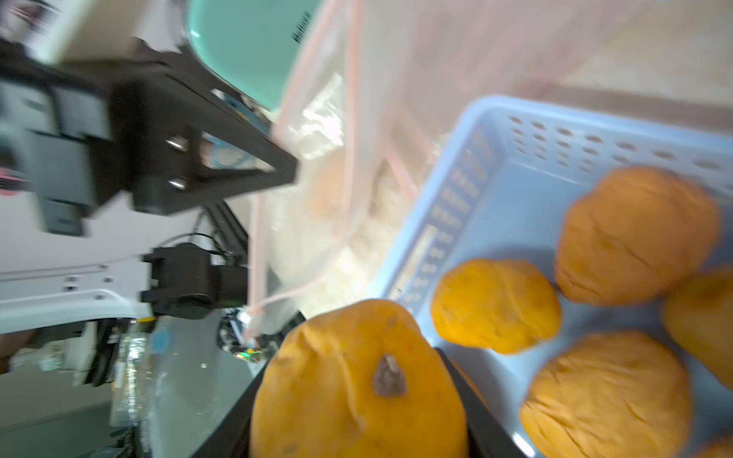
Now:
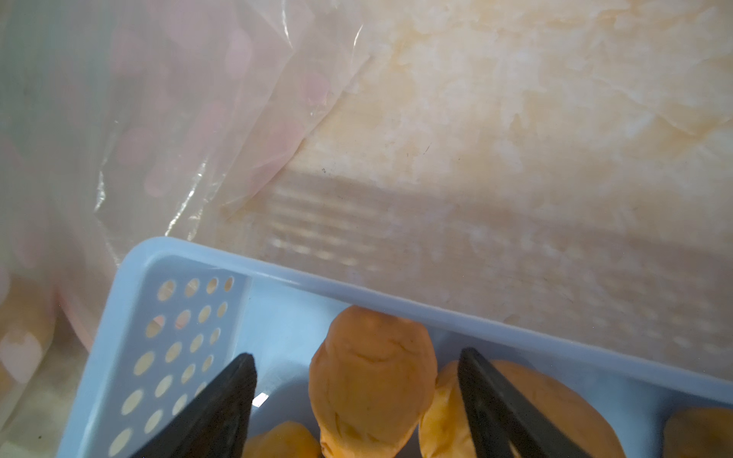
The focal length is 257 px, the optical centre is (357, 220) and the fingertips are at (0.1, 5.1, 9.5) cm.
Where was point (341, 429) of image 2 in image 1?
[598, 241]
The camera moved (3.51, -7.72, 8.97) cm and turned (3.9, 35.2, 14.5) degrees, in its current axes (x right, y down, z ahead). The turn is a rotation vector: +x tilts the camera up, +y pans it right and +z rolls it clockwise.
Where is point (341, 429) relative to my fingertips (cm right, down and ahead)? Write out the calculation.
Match in image 1: (598, 241)
Lens distortion: small
Without the rotation = (598, 241) rotated by (-3.9, -35.2, -14.5) degrees = (394, 223)
Shift in y = 223 − 429 = -206 px
Pixels from centre = 223 − 220 = 3 px
Depth = (focal length × move down − pixels from centre × move ahead) / shift = (257 × (-7.72) − 3 × 8.97) / (-206) = (-1984.04 − 26.91) / (-206) = -2010.95 / (-206) = 9.8 cm
Right of the camera ≈ -0.6 cm
Down from the camera ≈ 7.4 cm
Offset = (right, down, depth) − fingertips = (-0.6, 7.4, 9.8) − (0.1, 5.1, 9.5) = (-0.7, 2.3, 0.3) cm
If I closed now, would that point be between the fingertips? no
